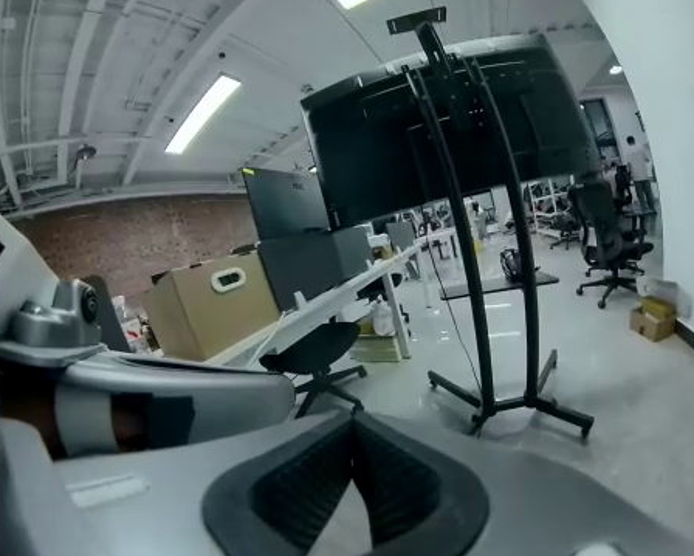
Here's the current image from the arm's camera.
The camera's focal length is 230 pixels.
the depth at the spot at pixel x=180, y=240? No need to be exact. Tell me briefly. Depth: 292 cm.
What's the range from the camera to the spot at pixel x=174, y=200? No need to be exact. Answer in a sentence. That's 292 cm.
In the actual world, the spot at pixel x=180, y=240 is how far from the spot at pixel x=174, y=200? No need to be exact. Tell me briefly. Approximately 62 cm.
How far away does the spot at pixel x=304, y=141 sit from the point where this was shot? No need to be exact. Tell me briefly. 308 cm from the camera.
